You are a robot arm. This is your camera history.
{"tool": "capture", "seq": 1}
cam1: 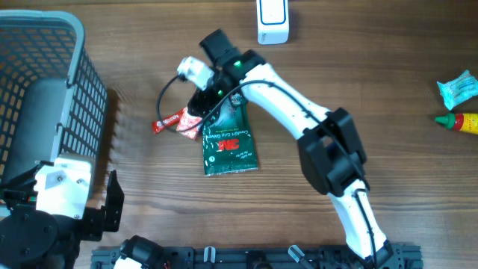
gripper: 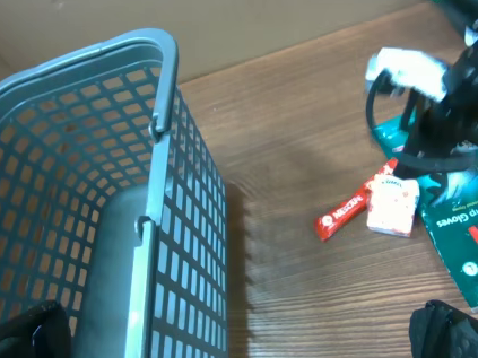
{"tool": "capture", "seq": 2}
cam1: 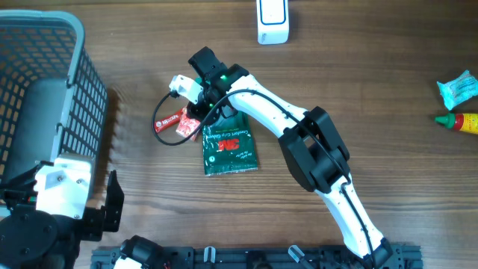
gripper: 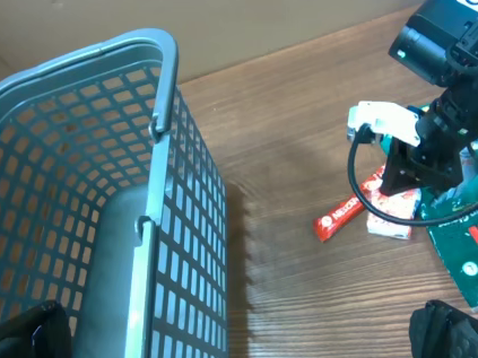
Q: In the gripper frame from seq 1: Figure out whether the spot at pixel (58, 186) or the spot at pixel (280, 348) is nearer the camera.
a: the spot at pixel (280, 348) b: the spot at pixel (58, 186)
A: a
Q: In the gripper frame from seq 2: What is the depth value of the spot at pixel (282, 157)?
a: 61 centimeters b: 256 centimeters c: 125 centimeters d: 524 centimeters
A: a
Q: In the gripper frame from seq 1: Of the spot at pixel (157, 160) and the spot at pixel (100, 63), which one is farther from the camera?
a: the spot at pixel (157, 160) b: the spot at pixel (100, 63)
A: b
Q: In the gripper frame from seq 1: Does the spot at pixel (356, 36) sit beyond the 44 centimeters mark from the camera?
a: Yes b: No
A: a
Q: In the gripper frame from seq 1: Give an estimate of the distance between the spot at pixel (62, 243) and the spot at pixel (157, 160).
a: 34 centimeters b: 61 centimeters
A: a
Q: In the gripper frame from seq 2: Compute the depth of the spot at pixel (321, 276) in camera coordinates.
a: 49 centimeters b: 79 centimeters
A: a
